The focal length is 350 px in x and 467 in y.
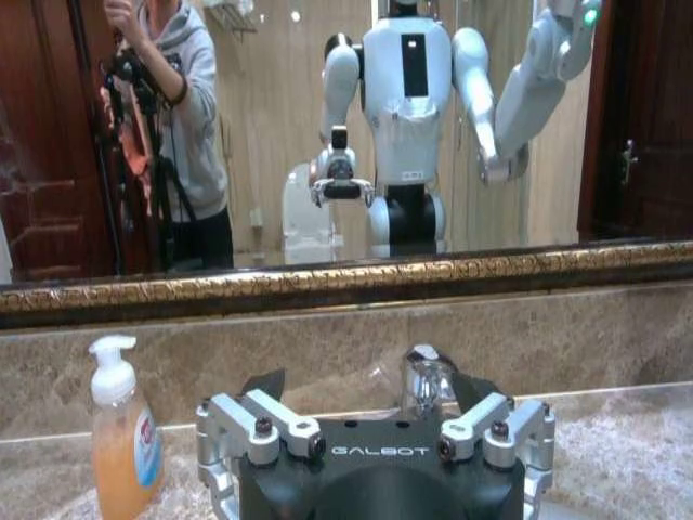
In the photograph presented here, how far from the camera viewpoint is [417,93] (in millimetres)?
686

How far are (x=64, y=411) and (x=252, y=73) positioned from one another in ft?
5.560

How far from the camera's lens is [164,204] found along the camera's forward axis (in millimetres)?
996

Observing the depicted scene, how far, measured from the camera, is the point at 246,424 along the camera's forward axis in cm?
12.0

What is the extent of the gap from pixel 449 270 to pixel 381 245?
40.5 cm

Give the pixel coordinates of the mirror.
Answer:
[272,130]

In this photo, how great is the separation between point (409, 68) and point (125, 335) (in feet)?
1.912

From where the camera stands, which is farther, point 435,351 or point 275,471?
point 435,351

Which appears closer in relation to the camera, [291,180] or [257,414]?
[257,414]

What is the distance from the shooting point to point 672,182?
45.66 inches

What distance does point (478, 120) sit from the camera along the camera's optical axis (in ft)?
2.235

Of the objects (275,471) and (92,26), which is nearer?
(275,471)

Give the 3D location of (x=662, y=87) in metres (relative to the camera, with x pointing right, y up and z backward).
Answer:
(1.040, 0.433, -1.182)

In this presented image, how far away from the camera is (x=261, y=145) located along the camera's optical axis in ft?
6.168

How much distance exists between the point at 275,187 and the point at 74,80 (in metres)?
0.886

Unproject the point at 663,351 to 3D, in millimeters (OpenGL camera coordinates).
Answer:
(309, -67, -349)

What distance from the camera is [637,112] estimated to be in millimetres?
1278

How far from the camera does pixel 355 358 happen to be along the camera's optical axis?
1.190 feet
